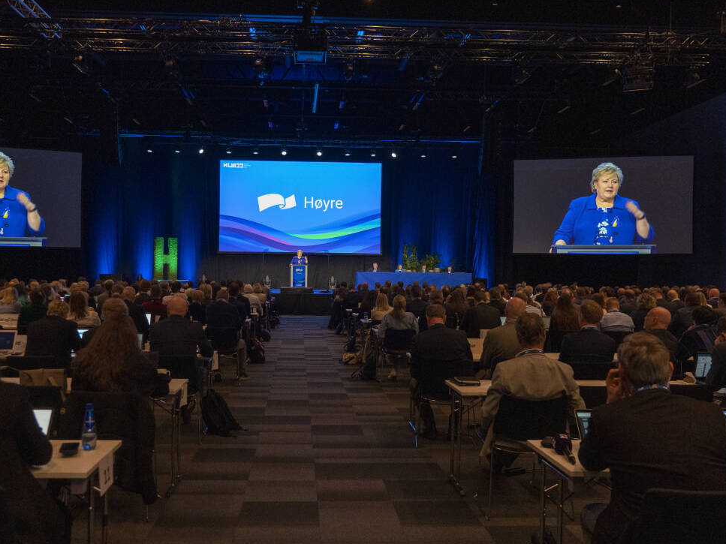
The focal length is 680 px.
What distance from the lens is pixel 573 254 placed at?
59.5ft

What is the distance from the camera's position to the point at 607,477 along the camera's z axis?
3.45 metres

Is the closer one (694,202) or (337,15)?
(337,15)

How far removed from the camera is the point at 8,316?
7.35m

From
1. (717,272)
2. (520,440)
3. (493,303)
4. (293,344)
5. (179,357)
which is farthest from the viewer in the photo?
(717,272)

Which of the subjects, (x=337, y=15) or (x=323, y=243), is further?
(x=323, y=243)

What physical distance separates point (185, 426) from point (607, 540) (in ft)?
17.2

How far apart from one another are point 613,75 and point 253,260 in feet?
43.0

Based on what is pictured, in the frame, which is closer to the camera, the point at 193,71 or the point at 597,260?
the point at 193,71

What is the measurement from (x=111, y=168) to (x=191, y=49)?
1004cm

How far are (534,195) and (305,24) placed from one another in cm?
949

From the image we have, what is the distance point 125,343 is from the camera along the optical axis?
3911 mm

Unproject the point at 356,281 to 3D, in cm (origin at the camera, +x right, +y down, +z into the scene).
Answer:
(-21, 29, 1987)

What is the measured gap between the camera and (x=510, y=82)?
16.4 m

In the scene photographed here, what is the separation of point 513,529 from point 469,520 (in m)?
0.29

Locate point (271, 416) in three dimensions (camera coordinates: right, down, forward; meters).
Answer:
(-1.01, 1.60, 7.42)

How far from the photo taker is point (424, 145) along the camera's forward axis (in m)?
20.9

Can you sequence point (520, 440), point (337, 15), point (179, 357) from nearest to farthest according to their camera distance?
point (520, 440) < point (179, 357) < point (337, 15)

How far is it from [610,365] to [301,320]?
1447 cm

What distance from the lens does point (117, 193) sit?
2062 centimetres

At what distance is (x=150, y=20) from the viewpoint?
36.3ft

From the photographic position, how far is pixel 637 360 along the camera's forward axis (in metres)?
2.76

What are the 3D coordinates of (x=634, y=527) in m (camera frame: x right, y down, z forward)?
(0.99, 0.94, 2.52)
